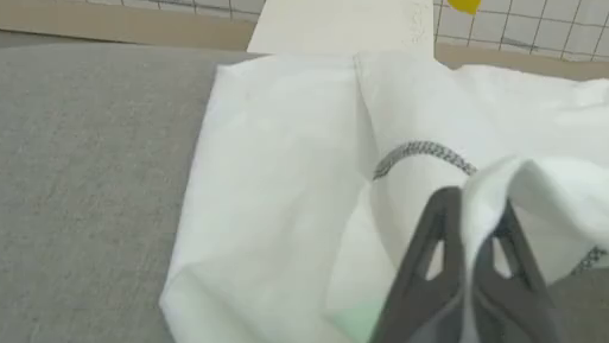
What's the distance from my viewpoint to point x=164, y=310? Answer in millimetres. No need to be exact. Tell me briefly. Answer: Point x=164, y=310 has a depth from the camera of 221 mm.
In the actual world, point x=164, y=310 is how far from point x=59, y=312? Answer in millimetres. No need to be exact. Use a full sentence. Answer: Taking depth into account, point x=164, y=310 and point x=59, y=312 are 39 mm apart.
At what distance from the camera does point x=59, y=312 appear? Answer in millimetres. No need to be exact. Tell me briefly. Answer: The camera depth at point x=59, y=312 is 232 mm.
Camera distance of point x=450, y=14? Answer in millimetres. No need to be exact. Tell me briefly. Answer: Along the camera's viewing axis, point x=450, y=14 is 826 mm out.
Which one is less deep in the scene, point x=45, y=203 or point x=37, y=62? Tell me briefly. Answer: Depth-wise, of point x=45, y=203 and point x=37, y=62, the nearer is point x=45, y=203.
